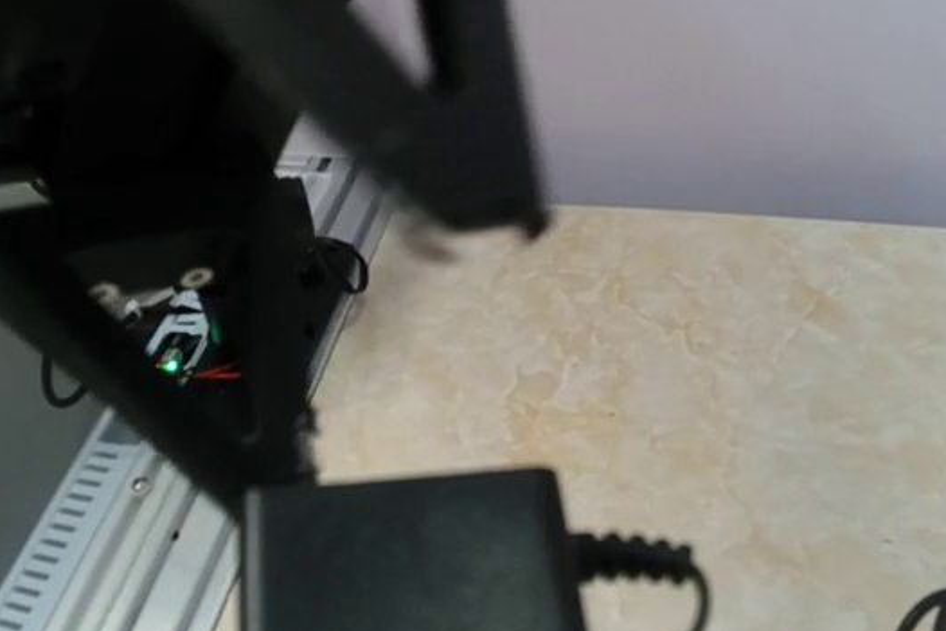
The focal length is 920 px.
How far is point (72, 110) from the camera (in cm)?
15.9
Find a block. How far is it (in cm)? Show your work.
Pixel: (410, 597)
Opposite edges: (243, 591), (578, 591)
Size in pixels = 578 - 243 = 335 px
Actual size ≈ 3.2 cm
Depth = focal length · actual size / size in pixels = 920 · 3.2 / 335 = 8.8 cm
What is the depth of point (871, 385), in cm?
50.4
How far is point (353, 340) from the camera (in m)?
0.59
